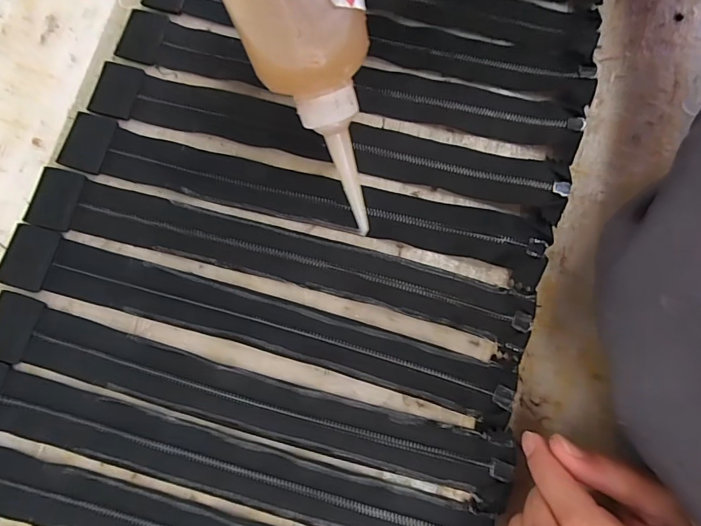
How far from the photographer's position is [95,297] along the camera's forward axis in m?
0.26

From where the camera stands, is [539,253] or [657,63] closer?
[539,253]

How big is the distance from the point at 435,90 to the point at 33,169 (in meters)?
0.25

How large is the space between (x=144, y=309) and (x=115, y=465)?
8.4 centimetres

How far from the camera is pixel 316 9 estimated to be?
19.0 centimetres

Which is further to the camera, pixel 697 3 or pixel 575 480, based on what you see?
pixel 697 3

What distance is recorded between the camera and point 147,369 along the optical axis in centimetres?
25.0

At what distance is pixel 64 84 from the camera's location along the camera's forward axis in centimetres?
28.2

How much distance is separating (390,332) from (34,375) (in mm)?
197

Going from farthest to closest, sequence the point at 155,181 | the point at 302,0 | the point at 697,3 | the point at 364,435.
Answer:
the point at 697,3
the point at 155,181
the point at 364,435
the point at 302,0

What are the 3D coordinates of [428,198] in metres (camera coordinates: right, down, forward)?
(0.047, -0.040, 0.274)

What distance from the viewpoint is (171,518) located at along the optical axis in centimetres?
23.4

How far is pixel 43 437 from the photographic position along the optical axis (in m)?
0.24

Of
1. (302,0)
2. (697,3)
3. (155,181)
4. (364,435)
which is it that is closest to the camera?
(302,0)

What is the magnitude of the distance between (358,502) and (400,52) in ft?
0.89

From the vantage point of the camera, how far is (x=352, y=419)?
24.8 centimetres

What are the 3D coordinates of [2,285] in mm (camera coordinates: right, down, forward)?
(-195, 12, 252)

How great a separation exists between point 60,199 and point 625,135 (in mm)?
346

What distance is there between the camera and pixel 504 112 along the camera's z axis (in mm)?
283

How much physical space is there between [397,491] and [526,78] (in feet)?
0.85

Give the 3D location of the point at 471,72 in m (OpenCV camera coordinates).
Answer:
(0.078, -0.123, 0.290)

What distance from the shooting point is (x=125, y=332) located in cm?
25.4
